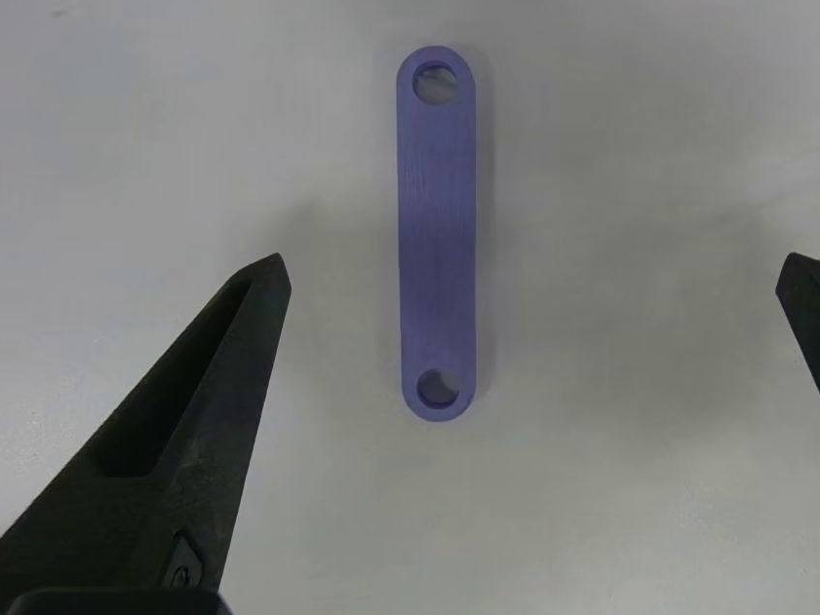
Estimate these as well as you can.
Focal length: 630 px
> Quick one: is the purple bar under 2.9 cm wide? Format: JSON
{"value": true}
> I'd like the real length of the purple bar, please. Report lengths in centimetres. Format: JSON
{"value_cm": 8.8}
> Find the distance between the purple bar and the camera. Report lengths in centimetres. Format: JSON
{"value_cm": 14.8}
